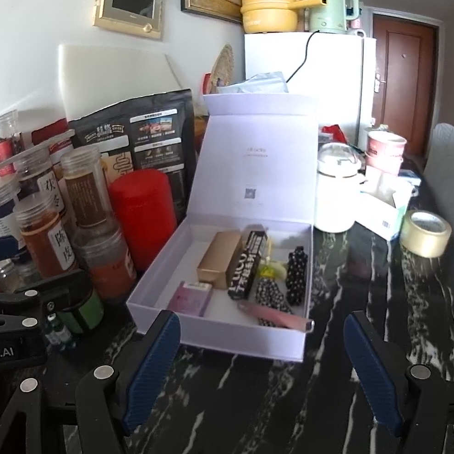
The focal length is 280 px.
If the white jar had to be moved to sit on the centre marker, should it go right or left?
Answer:
left
Moving the tape roll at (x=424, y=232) only sideways to close the gap with the white jar, does it go left or right?
Answer:
left
If you stood in front of the camera, facing it, which way, right or left, would you turn your head to look straight at the tape roll?
Answer:
left
